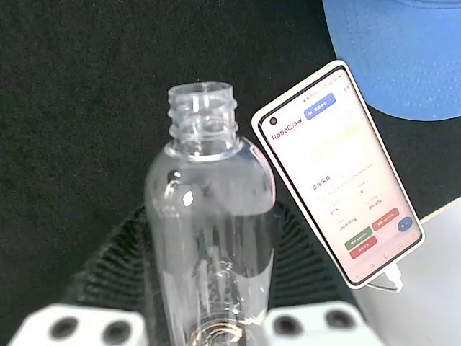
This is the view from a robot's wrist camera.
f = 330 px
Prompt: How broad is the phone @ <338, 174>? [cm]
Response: roughly 7.5cm

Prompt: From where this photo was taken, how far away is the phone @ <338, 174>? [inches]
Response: 9.2in from the camera.

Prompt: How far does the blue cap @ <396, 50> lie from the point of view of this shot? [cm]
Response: It's 20.8cm away.

